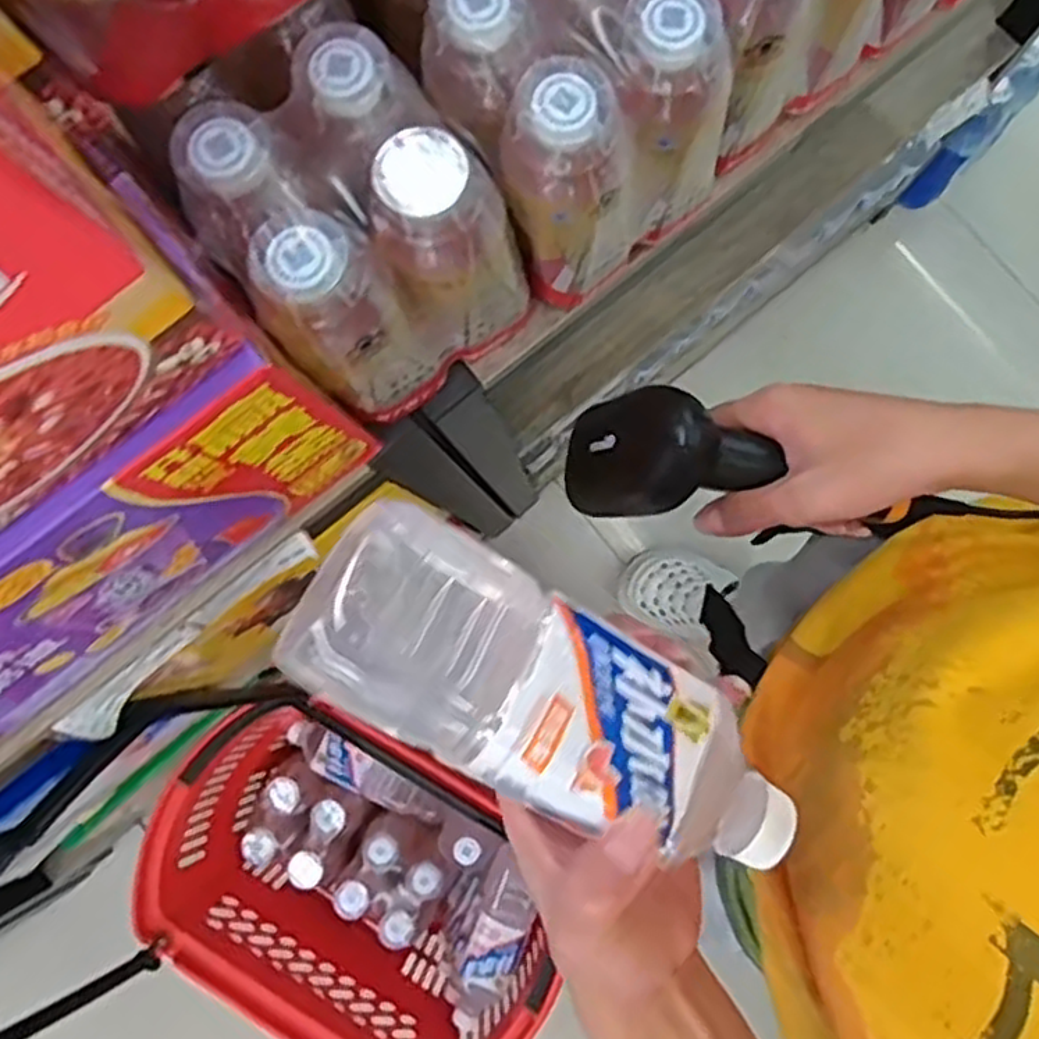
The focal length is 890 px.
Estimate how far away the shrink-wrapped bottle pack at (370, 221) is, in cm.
46.7
